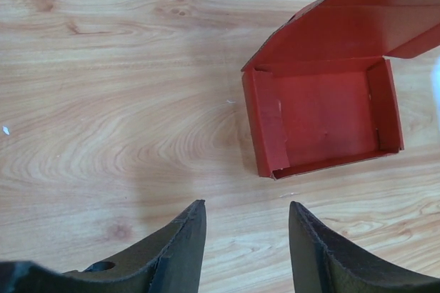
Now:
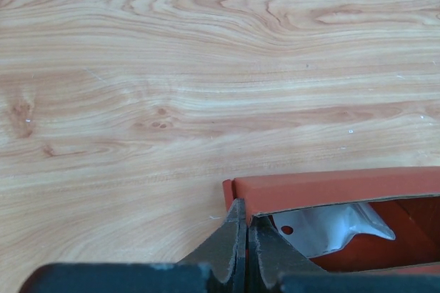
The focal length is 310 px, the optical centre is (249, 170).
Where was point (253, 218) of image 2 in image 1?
on the gripper
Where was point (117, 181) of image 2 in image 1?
[144, 63]
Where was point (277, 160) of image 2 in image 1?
hidden
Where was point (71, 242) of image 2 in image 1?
[107, 116]
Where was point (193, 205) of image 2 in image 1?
[212, 89]
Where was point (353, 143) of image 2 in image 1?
hidden
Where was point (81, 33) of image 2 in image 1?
out of view
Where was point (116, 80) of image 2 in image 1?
out of view
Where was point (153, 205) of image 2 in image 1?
[178, 87]
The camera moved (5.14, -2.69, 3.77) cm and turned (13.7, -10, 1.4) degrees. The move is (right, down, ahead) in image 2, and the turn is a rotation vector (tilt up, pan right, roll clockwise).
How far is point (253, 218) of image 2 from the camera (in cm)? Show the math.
Same point in image 1: it moves with the camera, so can't triangulate
Depth by eye ≈ 11.6 cm
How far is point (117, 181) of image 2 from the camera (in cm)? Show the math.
Same point in image 1: (144, 63)
Lens distortion: small
Without the rotation = (144, 63) rotated by (-13.7, 10, -1.4) degrees = (204, 146)
Parallax in x = 204 - 117 = 87 px
Pixels from centre = 204 - 249 = -45 px
Depth = (focal length * move right - pixels from centre * move ahead) / parallax = (310 * 5.14 - (-45) * 3.77) / 87 = (1593.4 - (-169.65)) / 87 = 1763.05 / 87 = 20.3 cm
